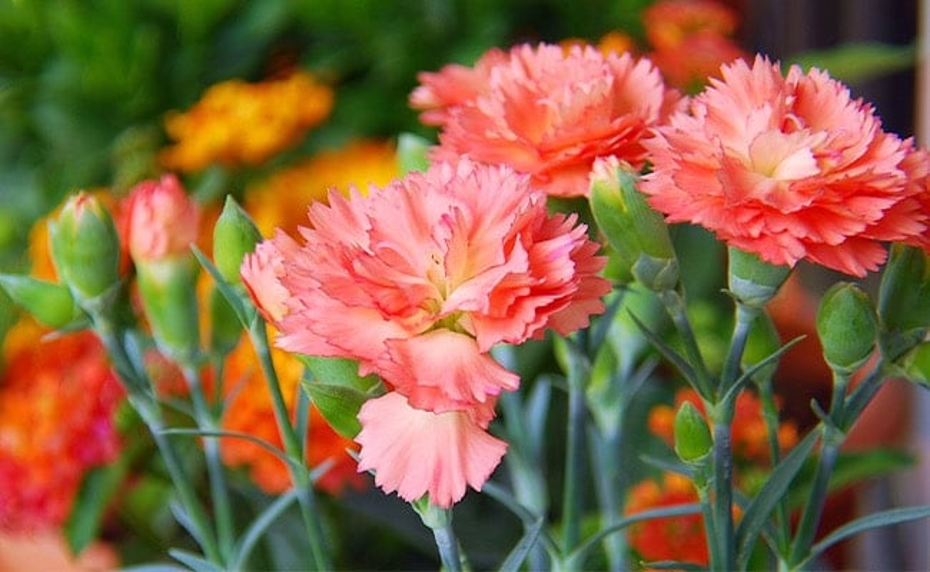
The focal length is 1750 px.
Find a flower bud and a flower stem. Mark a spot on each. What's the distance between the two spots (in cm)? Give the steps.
Flower bud: at (166, 262), depth ≈ 38.0 cm
Flower stem: at (573, 464), depth ≈ 36.9 cm
Offset in the image plane ≈ 9.8 cm
Depth offset = 38.0 − 36.9 = 1.1 cm
Straight-line distance = √(offset in the image plane² + depth offset²) = √(9.8² + 1.1²) = 9.9 cm
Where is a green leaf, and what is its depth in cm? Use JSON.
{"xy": [770, 498], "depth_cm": 32.9}
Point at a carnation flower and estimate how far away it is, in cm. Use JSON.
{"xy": [431, 306], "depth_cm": 29.7}
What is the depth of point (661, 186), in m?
0.305
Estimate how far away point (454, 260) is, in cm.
29.3
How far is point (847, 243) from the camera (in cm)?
29.9
